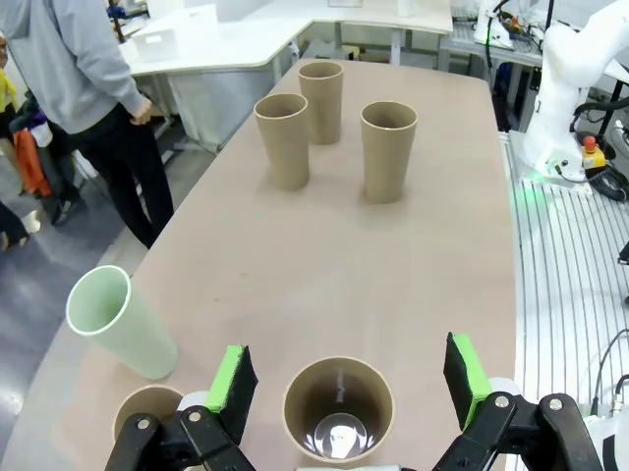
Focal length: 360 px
Operator: If the brown cup at (x=387, y=166) slides left in the image, does the sideways gap between it and the mint green cup at (x=108, y=303) get smaller? Return JSON.
Robot: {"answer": "yes"}
Operator: To tow the mint green cup at (x=108, y=303) closer to the centre of the photo, which side of it should the rope be tied to, left or right? Return JSON.
Robot: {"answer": "right"}
